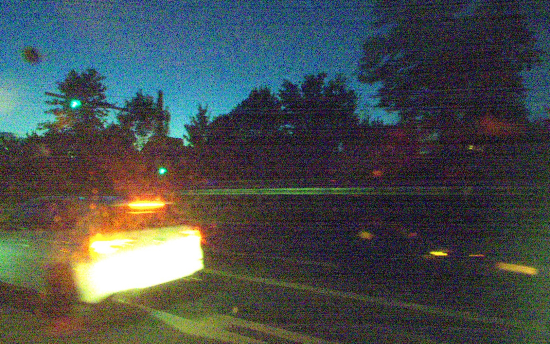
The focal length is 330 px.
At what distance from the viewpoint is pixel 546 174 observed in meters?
11.0

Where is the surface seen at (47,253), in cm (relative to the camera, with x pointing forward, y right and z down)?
(413, -279, 96)

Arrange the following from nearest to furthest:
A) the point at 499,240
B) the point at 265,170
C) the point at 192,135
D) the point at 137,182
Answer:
the point at 499,240
the point at 192,135
the point at 137,182
the point at 265,170

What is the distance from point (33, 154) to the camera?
37991 mm

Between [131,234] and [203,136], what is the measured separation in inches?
908

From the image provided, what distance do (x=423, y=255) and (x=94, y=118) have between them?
35.7m

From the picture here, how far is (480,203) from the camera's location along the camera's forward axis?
12.0m

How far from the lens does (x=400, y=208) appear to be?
43.6ft

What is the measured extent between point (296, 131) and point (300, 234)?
32.0 meters

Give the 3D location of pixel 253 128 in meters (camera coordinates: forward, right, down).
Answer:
(48.10, -3.05, -5.92)

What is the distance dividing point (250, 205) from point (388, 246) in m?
9.14

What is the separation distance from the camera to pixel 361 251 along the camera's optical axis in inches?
338

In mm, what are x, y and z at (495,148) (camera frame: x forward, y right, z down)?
(30709, 20581, -2129)

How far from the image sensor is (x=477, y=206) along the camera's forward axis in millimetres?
11805

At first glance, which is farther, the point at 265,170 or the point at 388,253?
the point at 265,170

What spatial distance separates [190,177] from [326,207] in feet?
42.6

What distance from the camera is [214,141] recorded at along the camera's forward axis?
87.4ft

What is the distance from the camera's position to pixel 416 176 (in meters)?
13.3

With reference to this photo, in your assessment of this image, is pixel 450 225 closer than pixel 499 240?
No

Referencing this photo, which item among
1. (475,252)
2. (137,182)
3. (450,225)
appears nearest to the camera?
(475,252)

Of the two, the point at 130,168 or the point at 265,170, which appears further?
the point at 265,170

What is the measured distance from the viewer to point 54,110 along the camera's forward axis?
33.0 meters

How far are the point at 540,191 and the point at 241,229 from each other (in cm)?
1078
